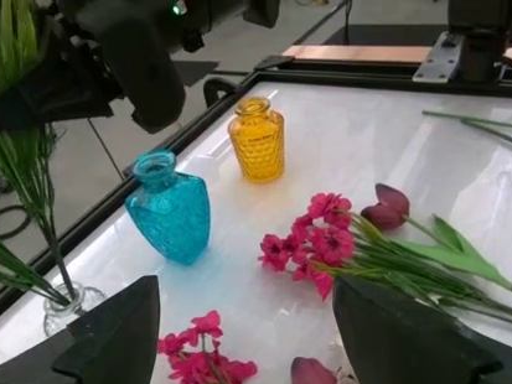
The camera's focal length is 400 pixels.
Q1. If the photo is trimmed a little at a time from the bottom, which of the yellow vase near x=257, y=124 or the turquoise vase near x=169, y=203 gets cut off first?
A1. the turquoise vase

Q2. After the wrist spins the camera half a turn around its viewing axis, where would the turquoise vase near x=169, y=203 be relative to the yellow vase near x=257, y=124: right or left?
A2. right

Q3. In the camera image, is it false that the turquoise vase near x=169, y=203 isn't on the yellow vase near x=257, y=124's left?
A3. yes

